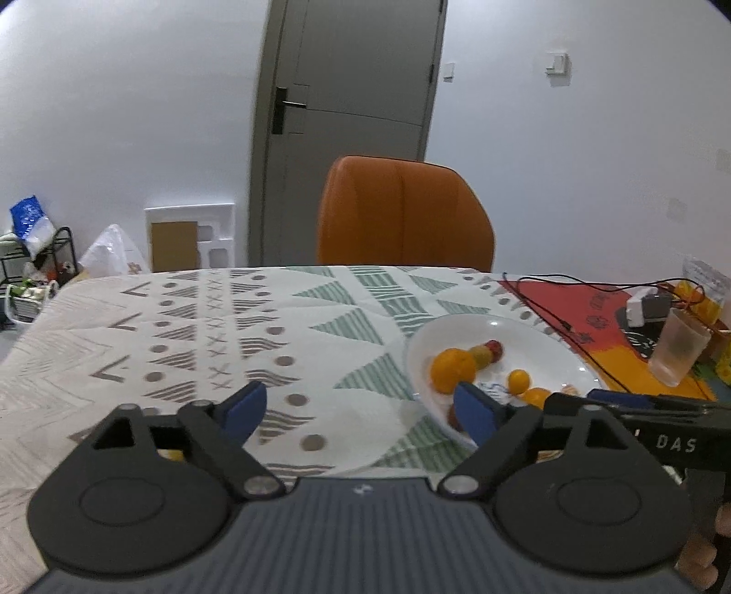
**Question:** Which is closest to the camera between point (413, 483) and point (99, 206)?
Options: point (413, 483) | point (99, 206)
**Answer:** point (413, 483)

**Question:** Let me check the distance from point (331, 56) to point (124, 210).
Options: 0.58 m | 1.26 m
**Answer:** 1.26 m

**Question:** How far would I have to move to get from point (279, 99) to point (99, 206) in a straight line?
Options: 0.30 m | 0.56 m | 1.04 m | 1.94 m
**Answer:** 1.04 m

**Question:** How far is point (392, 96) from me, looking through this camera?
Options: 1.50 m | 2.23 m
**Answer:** 1.50 m

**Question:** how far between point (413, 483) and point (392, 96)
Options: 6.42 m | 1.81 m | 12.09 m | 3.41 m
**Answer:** 1.81 m

